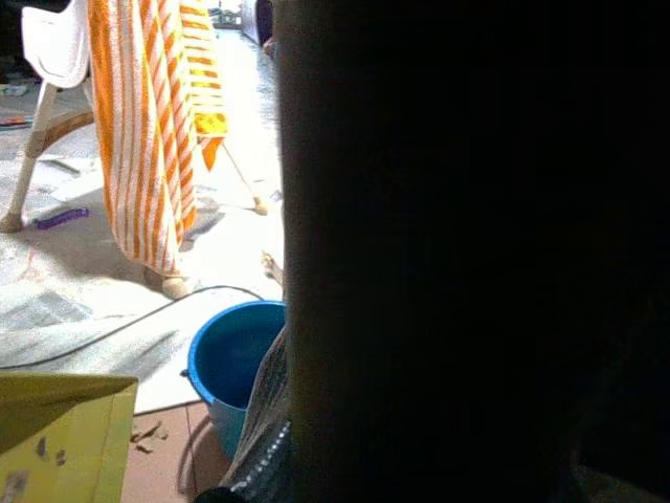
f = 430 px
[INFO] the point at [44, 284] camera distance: 117.2 centimeters.
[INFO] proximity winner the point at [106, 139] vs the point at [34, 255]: The point at [106, 139].
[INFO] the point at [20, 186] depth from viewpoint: 125.1 centimeters.
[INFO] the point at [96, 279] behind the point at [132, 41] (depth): 27.9 centimeters.
